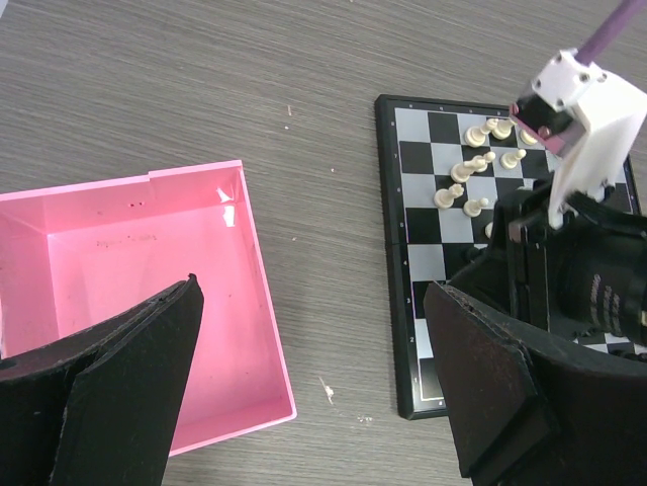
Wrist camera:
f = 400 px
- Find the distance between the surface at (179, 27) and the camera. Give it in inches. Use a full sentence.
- The distance between the lens and the surface at (179, 27) is 13.8 inches.
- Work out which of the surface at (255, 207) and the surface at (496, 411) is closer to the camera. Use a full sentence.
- In this photo, of the surface at (255, 207) and the surface at (496, 411), the one closer to the camera is the surface at (496, 411).
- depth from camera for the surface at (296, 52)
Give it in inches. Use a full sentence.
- The surface at (296, 52) sits 14.7 inches from the camera.
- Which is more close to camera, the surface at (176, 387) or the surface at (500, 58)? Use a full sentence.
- Of the two, the surface at (176, 387) and the surface at (500, 58), the one nearest the camera is the surface at (176, 387).
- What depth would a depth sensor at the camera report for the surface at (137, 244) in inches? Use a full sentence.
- Along the camera's viewing axis, the surface at (137, 244) is 12.0 inches out.
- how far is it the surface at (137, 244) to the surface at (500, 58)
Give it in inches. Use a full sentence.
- The vector from the surface at (137, 244) to the surface at (500, 58) has a length of 16.1 inches.
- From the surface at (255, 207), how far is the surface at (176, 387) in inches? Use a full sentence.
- The direct distance between the surface at (255, 207) and the surface at (176, 387) works out to 8.8 inches.
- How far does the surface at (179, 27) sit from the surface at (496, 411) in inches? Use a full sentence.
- distance from the surface at (496, 411) to the surface at (179, 27) is roughly 15.3 inches
